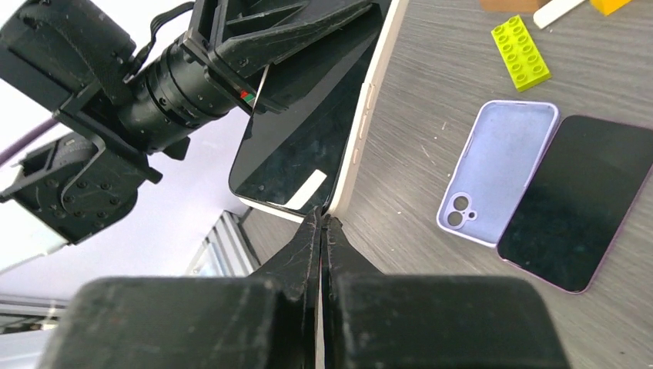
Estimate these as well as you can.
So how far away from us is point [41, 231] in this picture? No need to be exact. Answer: 9 inches
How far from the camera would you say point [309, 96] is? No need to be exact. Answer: 7 inches
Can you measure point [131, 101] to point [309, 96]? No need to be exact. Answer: 5 inches
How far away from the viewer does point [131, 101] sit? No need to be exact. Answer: 9 inches
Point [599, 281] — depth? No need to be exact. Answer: 10 inches
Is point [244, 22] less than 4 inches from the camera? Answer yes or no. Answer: no
